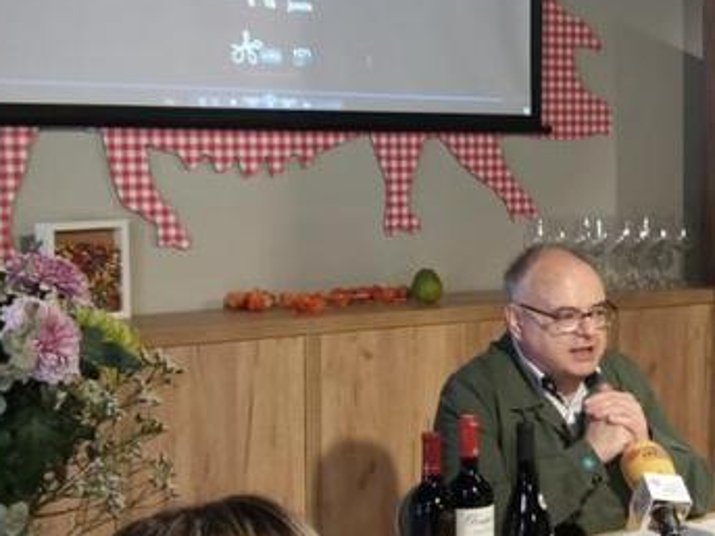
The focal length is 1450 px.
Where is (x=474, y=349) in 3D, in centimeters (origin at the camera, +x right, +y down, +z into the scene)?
(32, 22, 392)

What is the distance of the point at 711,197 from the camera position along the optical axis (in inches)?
179

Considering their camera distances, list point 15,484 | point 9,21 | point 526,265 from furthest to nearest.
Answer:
point 9,21, point 526,265, point 15,484

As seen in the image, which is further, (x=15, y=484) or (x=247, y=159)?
(x=247, y=159)

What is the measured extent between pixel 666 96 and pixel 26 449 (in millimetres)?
3686

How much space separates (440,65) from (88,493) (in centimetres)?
301

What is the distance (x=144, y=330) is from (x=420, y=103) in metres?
1.17

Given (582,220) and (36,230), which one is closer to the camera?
(36,230)

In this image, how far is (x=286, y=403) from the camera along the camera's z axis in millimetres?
3640

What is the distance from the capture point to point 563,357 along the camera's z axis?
296 cm

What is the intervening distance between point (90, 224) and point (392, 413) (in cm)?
90

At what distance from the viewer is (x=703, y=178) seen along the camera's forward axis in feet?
15.5

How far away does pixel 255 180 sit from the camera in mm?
4026

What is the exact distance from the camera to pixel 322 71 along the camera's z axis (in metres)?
4.07

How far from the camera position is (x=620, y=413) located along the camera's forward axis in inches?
106

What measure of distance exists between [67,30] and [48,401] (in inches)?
97.3

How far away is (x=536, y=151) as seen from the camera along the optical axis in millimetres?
4483

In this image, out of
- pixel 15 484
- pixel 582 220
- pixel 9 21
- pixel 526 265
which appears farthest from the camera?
pixel 582 220

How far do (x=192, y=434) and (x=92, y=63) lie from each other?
0.98 metres

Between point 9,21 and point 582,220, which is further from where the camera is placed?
point 582,220

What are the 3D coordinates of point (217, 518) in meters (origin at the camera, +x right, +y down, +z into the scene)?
(-0.11, 0.20, 1.19)

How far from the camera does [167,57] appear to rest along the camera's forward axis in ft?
12.6

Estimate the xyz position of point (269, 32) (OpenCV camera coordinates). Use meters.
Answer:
(-0.23, -0.63, 3.98)
